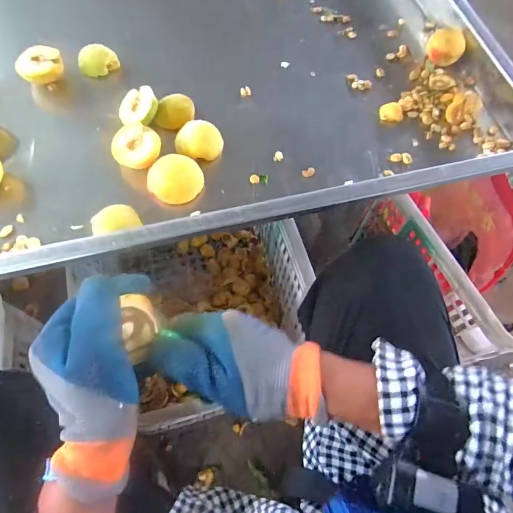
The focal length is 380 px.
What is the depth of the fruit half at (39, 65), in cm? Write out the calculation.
Endpoints: (14, 65), (64, 65)
True size ≈ 6.8 cm
Size in the image = 64 − 14 = 50 px
Depth = focal length × true size / size in the image = 380 × 6.8 / 50 = 51.7 cm
